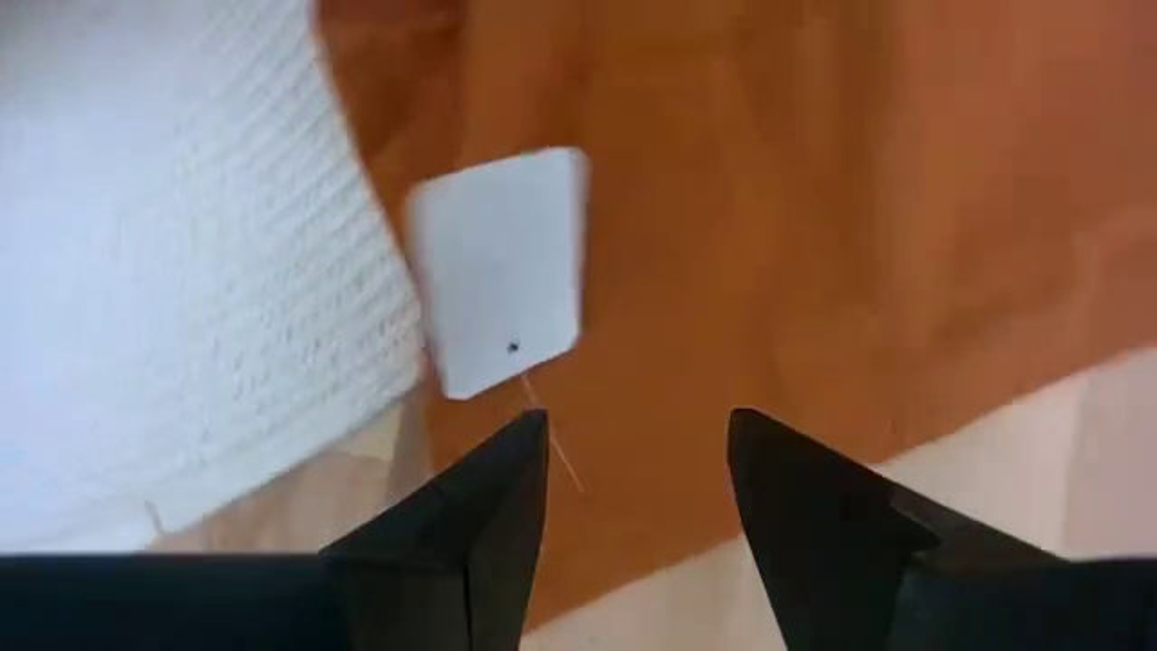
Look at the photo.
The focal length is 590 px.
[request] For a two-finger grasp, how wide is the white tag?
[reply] 1.5 inches
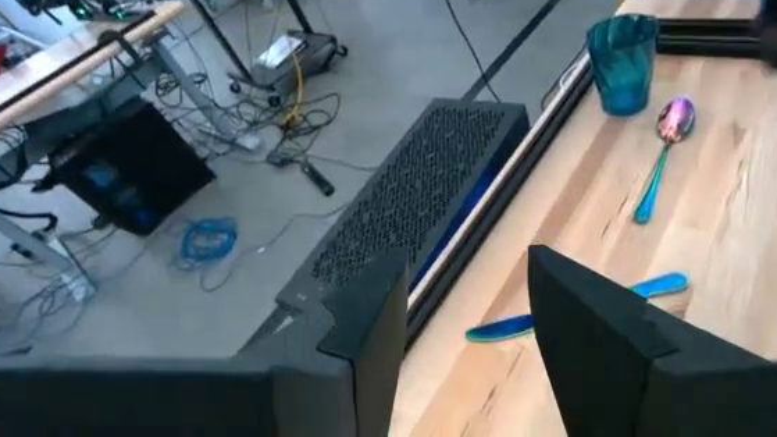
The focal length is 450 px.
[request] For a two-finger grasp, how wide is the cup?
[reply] 3.0 inches
